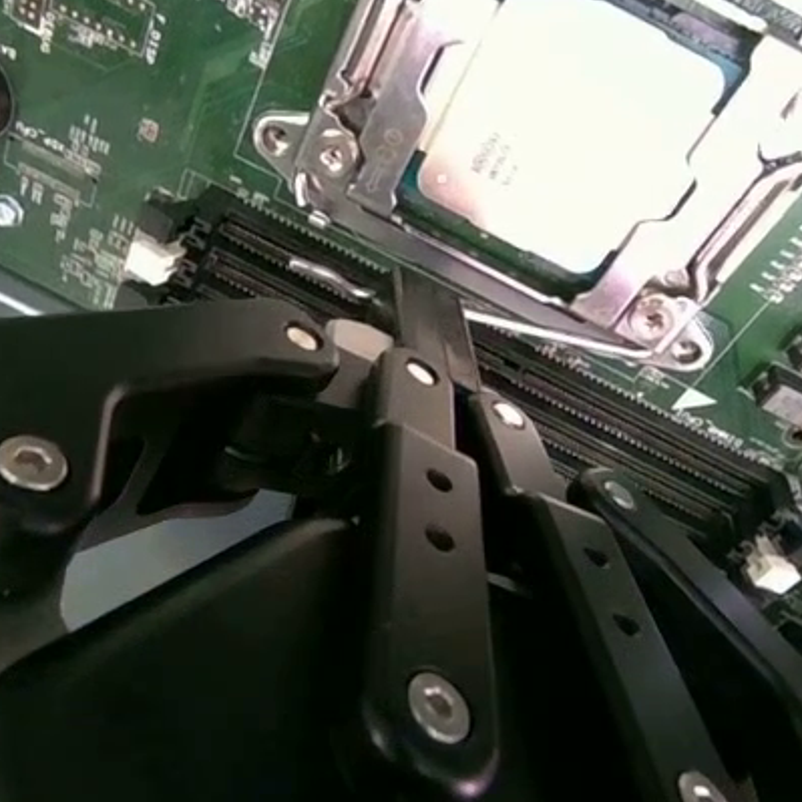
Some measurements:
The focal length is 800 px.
70 mm of clearance, enough for the cpu?
Answer:
yes
If I'm looking through this camera, how far away is the cpu? Roughly is fine. Reply in plain English.
Answer:
The cpu sits 136 mm from the camera.
